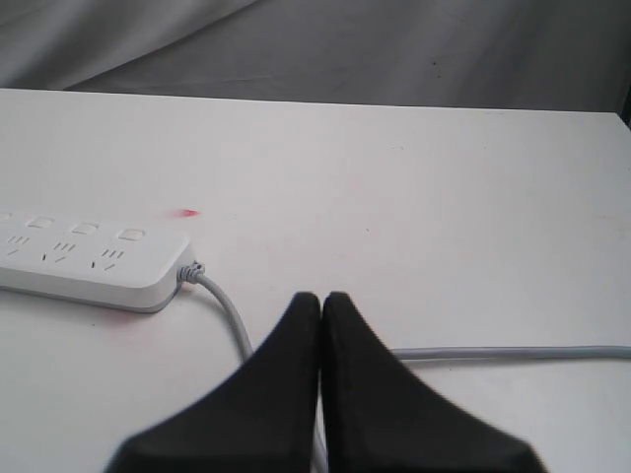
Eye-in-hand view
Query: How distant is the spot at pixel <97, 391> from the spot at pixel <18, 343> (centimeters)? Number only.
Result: 7.9
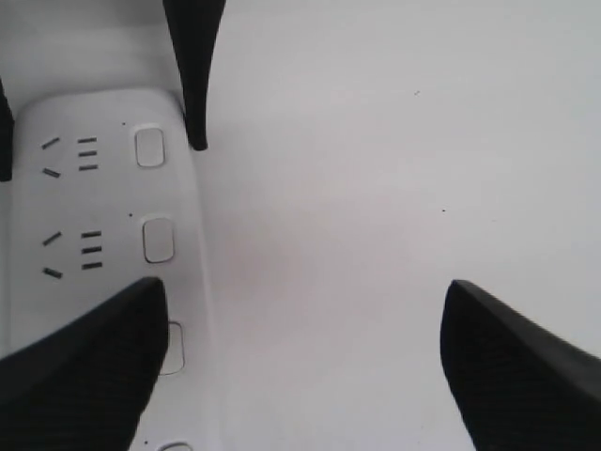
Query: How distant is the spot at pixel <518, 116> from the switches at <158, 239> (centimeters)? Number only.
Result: 20.1
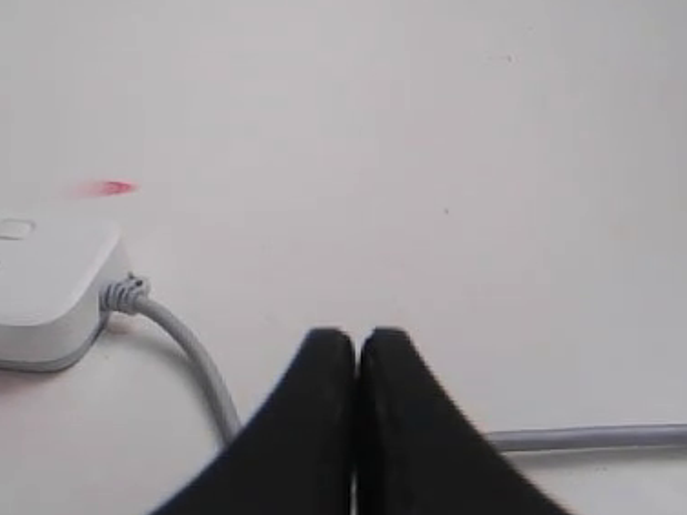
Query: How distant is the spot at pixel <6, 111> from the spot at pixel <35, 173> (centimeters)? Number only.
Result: 7.7
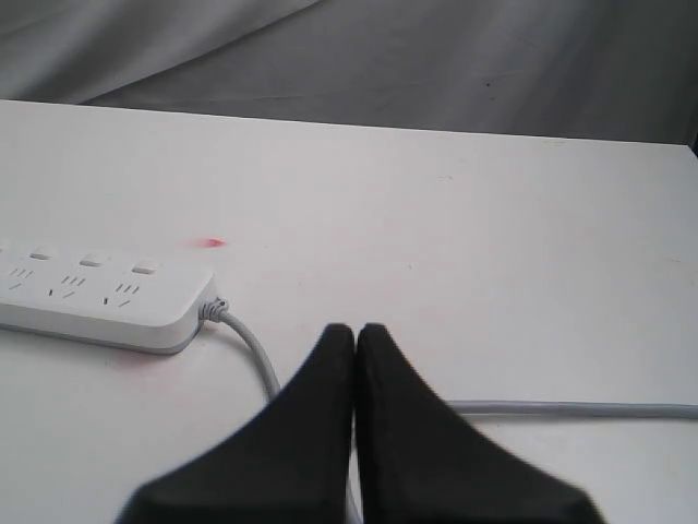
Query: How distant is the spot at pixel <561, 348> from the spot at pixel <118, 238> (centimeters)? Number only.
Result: 37.6
